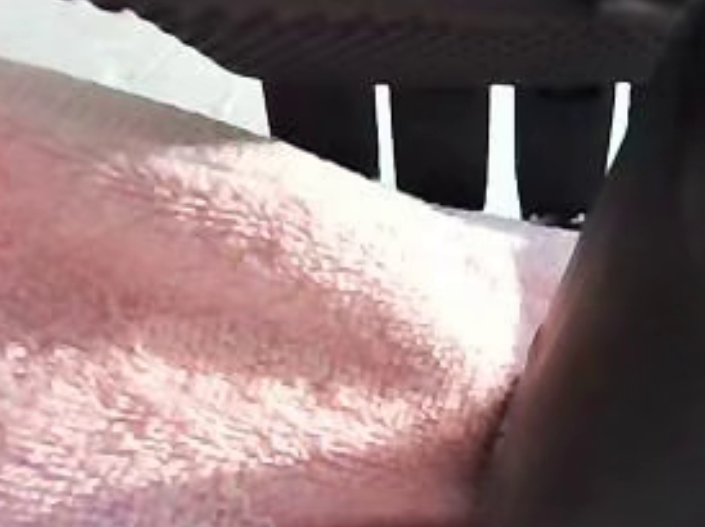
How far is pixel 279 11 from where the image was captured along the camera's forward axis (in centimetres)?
7.0

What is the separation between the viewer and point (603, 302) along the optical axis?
66 millimetres

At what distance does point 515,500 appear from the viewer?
80 millimetres

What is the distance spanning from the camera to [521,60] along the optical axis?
0.079 m

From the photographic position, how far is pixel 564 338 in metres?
0.073

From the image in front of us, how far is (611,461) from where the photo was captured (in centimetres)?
6.9

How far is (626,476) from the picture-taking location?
0.068 m

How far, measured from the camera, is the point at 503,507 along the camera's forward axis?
82 millimetres

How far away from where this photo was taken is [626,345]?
6.3 centimetres
